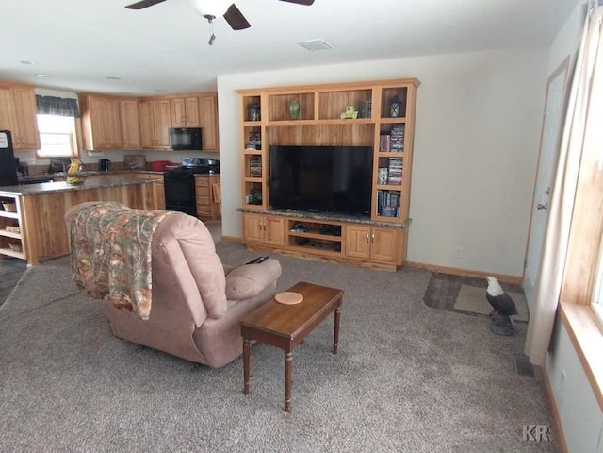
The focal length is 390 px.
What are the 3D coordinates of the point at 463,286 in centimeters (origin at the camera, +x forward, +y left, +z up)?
(405, -169, -62)

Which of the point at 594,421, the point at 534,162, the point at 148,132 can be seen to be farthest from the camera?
the point at 148,132

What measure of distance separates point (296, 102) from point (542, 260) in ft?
11.3

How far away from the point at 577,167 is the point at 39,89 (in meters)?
7.72

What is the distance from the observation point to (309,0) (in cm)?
210

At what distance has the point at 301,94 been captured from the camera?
4910 millimetres

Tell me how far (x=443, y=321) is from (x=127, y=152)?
751cm

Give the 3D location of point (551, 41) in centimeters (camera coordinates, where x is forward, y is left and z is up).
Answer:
(362, -233, 172)

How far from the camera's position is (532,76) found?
3.84 m

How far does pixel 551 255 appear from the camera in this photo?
85.0 inches

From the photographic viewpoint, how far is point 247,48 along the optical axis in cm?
392

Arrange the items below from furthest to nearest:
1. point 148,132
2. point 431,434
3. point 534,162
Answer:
point 148,132 > point 534,162 > point 431,434

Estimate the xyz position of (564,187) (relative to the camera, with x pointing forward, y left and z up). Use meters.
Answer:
(2.08, -1.41, 0.21)

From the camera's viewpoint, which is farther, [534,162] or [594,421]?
[534,162]

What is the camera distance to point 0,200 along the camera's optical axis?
482cm

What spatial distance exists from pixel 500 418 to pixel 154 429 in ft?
5.94

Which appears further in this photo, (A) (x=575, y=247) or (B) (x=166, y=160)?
(B) (x=166, y=160)

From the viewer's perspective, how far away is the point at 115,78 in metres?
5.64

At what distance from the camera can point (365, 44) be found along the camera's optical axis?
377cm

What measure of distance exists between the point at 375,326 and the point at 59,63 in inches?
186

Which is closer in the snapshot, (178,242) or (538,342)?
(178,242)

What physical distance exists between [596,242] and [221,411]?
2220 millimetres

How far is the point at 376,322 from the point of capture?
3197 mm
